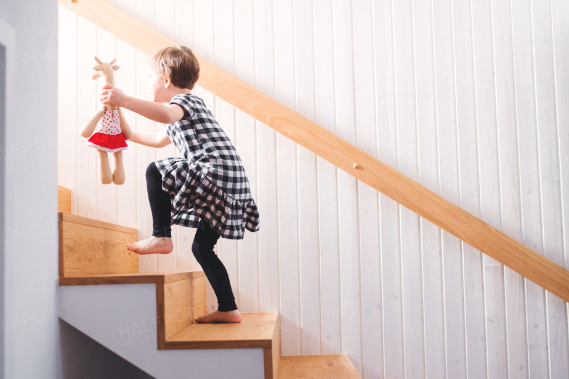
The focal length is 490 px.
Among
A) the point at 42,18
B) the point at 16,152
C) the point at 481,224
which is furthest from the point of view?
the point at 481,224

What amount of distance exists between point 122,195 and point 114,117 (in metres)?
0.57

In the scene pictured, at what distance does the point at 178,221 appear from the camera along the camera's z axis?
153 cm

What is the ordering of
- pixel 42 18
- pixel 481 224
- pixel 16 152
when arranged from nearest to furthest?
pixel 16 152, pixel 42 18, pixel 481 224

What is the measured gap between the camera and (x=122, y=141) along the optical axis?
1.55m

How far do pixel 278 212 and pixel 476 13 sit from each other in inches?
46.6

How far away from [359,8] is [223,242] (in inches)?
45.1

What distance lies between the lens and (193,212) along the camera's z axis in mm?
1523

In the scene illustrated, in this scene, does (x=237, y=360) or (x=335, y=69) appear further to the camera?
(x=335, y=69)

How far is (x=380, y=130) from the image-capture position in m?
2.07

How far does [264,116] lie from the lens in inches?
77.5

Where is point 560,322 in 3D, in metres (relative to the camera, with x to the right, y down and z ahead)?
(1.08, 0.52, 1.97)

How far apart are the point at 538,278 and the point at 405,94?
889mm

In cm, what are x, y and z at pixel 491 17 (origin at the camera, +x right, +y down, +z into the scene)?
(87, -72, 213)

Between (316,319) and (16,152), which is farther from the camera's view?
(316,319)

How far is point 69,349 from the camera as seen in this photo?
145cm

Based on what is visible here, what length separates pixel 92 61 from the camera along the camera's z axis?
6.80 feet

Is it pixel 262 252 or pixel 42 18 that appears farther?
pixel 262 252

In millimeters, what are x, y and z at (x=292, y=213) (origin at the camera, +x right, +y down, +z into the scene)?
(30, 101, 2019)

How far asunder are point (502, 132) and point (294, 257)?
1.00 metres

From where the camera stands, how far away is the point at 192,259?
2.00m

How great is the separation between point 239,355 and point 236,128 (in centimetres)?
101

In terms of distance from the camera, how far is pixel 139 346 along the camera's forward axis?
1.33 metres
